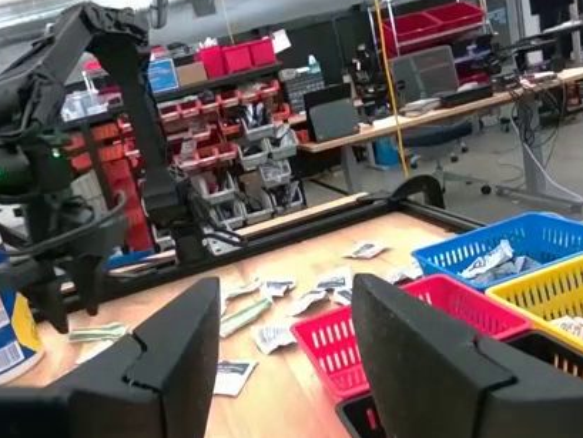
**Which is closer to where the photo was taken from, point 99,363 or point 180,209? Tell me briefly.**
The closer one is point 99,363.

